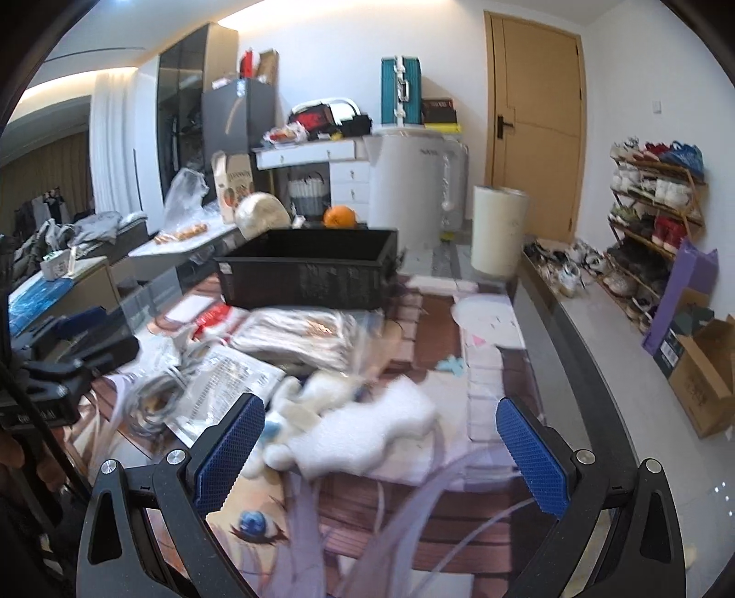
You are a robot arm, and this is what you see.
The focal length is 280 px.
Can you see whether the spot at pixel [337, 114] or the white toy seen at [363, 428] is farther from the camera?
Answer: The spot at pixel [337, 114] is the farther one.
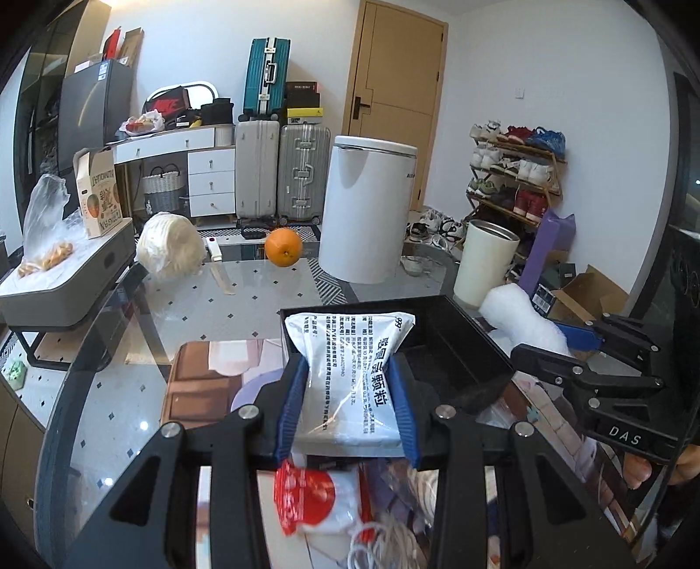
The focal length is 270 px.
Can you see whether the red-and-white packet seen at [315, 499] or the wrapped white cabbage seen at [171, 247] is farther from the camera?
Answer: The wrapped white cabbage is the farther one.
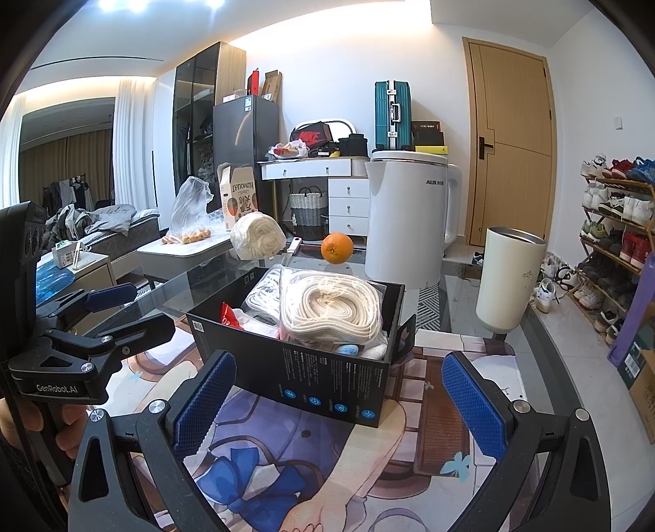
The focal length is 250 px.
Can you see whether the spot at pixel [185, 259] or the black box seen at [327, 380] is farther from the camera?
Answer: The spot at pixel [185, 259] is the farther one.
